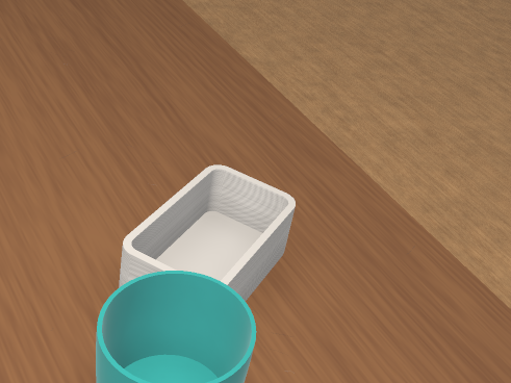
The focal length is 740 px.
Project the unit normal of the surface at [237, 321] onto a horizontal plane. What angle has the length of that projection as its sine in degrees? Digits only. 89
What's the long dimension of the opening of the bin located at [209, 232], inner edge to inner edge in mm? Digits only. 148
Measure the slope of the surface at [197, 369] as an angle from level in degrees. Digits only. 0
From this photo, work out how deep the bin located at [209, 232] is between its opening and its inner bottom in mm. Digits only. 54
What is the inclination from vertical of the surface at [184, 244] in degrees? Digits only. 90
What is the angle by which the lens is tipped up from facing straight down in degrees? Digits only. 53
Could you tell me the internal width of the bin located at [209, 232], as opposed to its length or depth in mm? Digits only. 85
